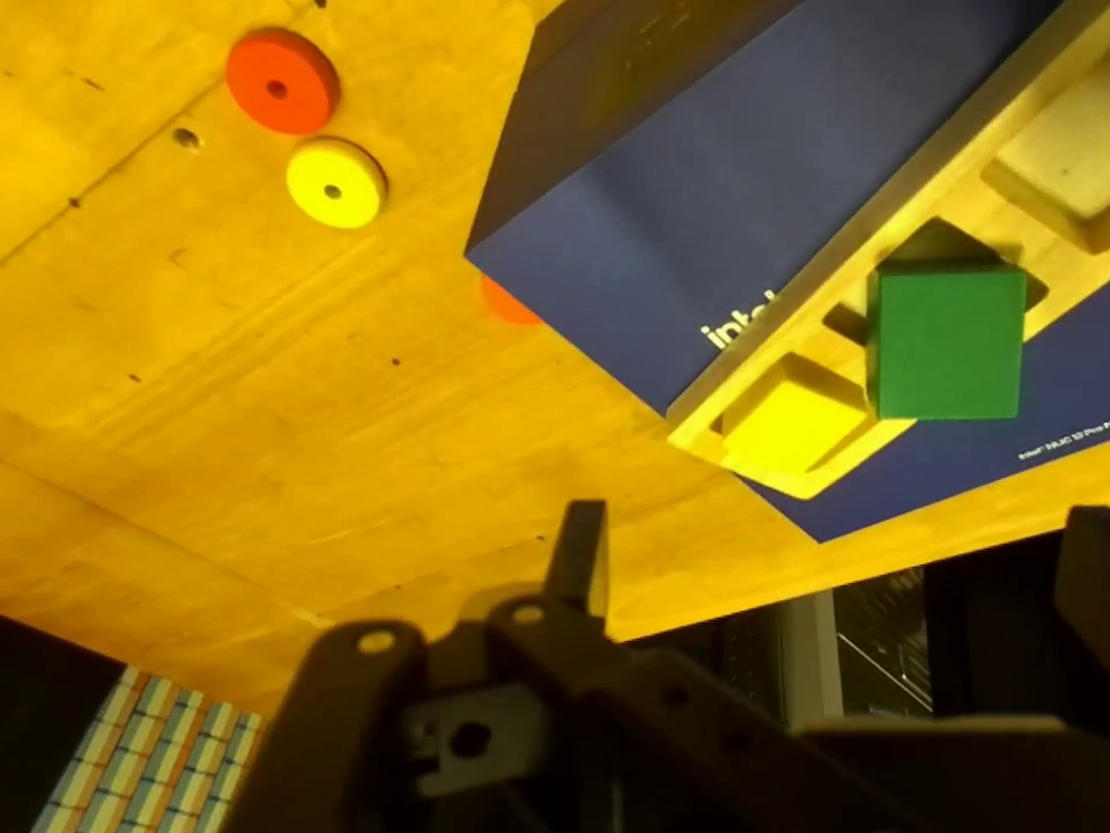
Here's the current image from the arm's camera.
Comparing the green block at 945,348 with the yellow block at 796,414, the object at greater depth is the yellow block.
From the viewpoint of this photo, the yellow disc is three hundred thirty-five millimetres away.
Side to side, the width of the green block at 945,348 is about thirty-three millimetres.
